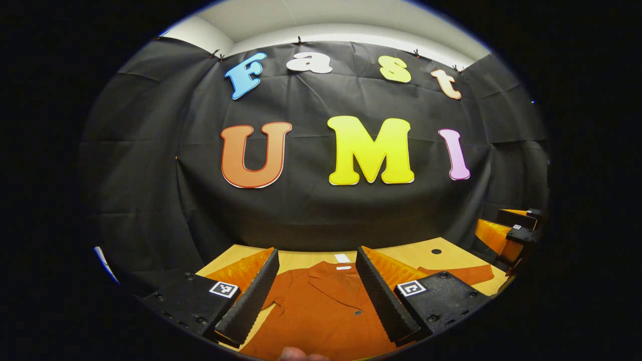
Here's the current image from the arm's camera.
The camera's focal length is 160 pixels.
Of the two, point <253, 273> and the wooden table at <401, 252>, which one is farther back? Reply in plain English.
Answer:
The farther one is the wooden table at <401, 252>.
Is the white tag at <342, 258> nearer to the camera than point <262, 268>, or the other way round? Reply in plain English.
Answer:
Going with point <262, 268>.
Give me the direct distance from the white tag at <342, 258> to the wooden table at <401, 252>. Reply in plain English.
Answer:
Looks like 26.1 centimeters.
